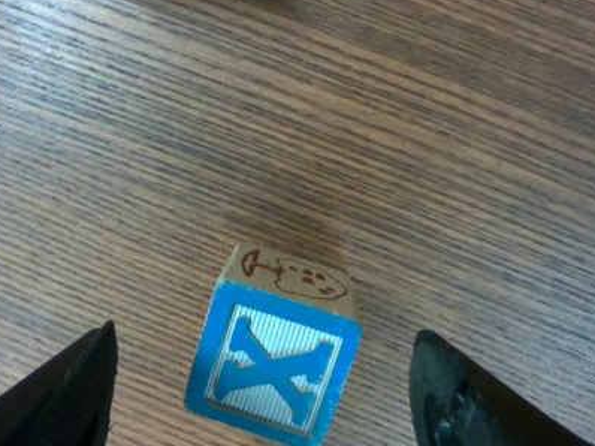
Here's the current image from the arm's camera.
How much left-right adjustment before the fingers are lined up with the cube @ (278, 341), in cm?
right: 0.3
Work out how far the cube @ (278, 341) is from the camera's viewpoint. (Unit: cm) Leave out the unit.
8.5
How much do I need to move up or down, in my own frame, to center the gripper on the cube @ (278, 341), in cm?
up: 0.9
